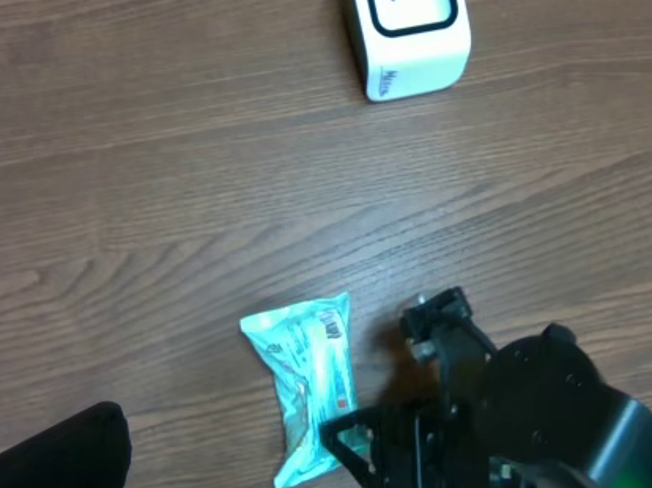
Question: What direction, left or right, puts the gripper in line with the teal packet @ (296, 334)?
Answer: Left

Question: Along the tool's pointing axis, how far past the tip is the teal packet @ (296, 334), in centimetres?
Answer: 24.2 centimetres

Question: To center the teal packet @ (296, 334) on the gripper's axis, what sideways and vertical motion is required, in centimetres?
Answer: 6.7 centimetres left; 14.9 centimetres down

